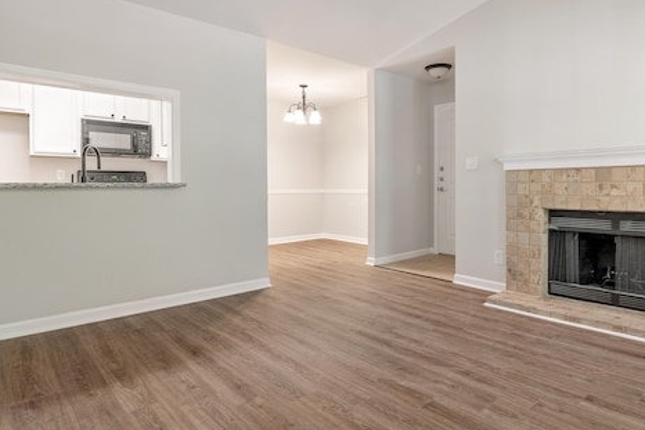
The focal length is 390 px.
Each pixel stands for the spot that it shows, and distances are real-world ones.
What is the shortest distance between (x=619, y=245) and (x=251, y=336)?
2.97m

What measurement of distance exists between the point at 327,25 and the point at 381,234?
2.61 meters

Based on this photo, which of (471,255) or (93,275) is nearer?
(93,275)

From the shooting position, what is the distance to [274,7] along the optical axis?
11.6 ft

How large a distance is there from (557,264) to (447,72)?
287 centimetres

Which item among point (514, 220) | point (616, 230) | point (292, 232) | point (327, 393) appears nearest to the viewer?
point (327, 393)

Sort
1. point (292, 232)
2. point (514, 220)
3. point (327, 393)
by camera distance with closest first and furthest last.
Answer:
point (327, 393) < point (514, 220) < point (292, 232)

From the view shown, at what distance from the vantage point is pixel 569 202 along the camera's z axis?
10.3ft

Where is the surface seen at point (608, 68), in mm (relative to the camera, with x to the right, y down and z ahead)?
(2334, -1196, 2887)

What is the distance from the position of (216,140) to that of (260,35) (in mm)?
1181

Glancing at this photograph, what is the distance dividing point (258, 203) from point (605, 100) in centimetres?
331

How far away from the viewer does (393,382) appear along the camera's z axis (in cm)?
211

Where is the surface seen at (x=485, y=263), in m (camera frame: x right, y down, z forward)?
(1.65, 0.49, 3.84)

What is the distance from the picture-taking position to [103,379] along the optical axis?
237 centimetres

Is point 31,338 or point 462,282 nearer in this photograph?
point 31,338

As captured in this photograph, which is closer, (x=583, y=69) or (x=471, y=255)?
(x=583, y=69)

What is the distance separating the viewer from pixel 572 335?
8.63 feet

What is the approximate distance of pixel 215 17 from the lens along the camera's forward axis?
143 inches

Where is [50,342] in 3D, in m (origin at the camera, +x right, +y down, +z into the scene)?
(-1.81, 0.85, 2.96)

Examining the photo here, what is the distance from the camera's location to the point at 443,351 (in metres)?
2.45

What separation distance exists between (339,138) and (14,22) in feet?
17.1

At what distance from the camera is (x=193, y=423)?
1.87 m

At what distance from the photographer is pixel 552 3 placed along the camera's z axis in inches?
125
